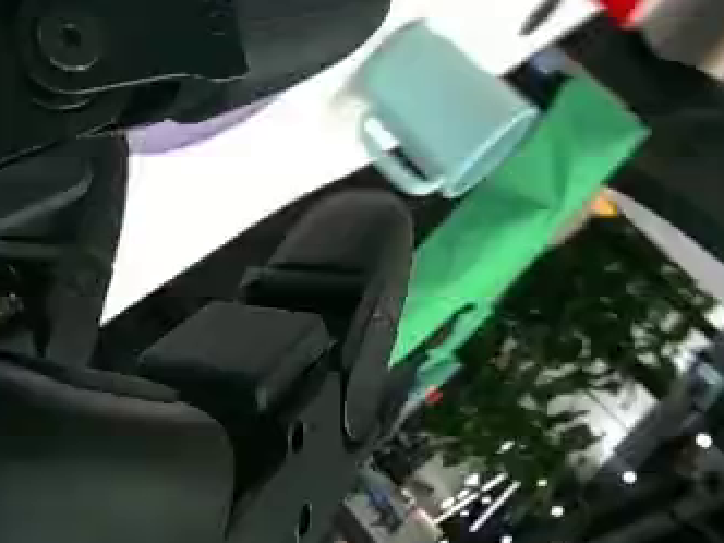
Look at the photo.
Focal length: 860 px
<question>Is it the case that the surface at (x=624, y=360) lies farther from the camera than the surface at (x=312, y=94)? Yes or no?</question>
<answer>yes</answer>
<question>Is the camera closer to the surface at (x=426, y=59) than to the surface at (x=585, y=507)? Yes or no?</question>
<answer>yes</answer>
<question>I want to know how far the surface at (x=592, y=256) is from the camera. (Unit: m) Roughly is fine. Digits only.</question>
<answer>3.9</answer>
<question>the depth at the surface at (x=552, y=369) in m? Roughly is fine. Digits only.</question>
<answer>4.0</answer>
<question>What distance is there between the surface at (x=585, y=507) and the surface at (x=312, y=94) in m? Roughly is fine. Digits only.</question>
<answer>4.3</answer>
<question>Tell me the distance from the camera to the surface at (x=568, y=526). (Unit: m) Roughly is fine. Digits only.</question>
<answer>4.5</answer>
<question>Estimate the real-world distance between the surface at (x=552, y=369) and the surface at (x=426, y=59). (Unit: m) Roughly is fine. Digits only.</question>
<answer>3.6</answer>
